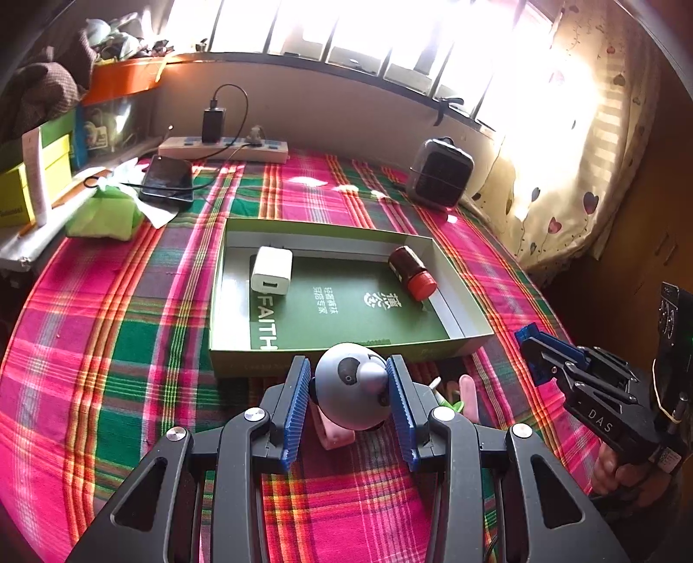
Of the round grey panda-face toy and the phone, the one farther from the camera is the phone.
Of the small heater and the white charger, the one farther from the camera is the small heater.
Of the power strip and the red cap, the one farther from the camera is the power strip.
In this image, the depth of the shallow green box is roughly 21.2 cm.
